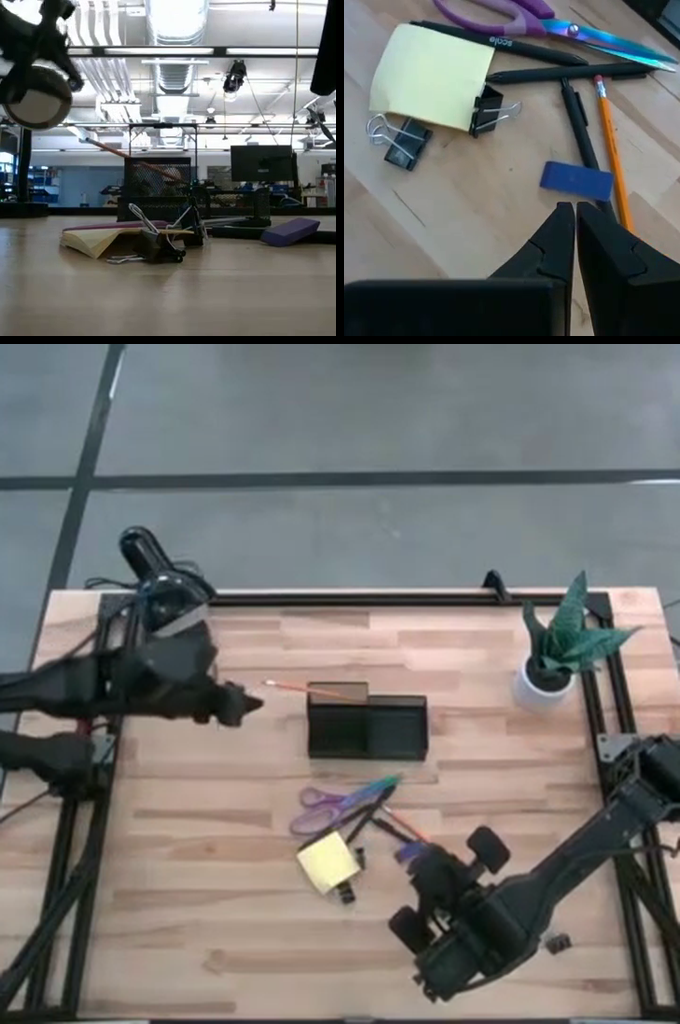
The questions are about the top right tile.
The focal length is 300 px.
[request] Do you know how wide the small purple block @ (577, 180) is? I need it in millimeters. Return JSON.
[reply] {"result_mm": 21}
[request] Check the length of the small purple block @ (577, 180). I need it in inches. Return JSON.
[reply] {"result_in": 2.0}
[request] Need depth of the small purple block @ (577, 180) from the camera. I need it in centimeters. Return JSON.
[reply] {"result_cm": 21.5}
